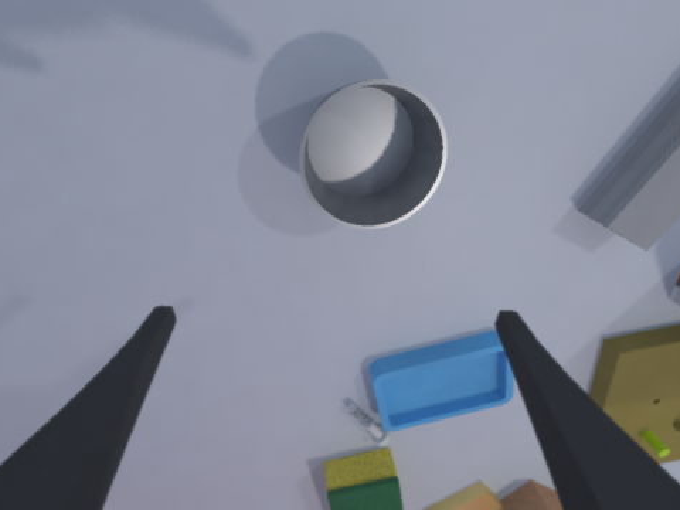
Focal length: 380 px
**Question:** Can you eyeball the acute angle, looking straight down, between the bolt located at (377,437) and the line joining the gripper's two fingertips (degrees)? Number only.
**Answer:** 56

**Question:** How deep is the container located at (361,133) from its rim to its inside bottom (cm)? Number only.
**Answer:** 3.5

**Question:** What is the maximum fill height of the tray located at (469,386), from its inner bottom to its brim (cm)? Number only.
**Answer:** 1.0

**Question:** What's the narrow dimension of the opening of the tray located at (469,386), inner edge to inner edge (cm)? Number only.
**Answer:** 5.7

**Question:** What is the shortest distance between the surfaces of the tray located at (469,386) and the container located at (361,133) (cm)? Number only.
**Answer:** 13.4

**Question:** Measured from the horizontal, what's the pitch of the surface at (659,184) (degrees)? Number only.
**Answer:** 0

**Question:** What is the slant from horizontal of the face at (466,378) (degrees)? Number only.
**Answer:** 0

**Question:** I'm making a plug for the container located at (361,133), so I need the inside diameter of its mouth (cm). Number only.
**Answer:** 6.8

